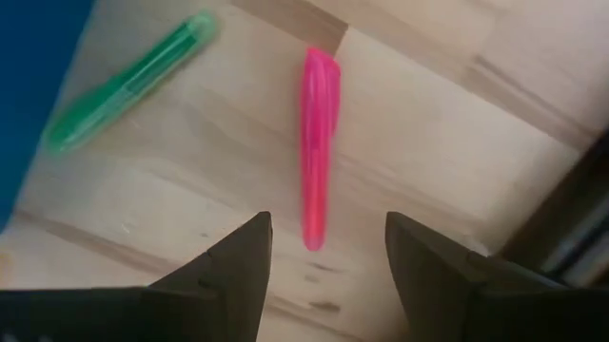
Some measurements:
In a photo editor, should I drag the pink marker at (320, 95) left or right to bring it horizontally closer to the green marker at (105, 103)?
left
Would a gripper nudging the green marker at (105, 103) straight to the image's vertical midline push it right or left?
right
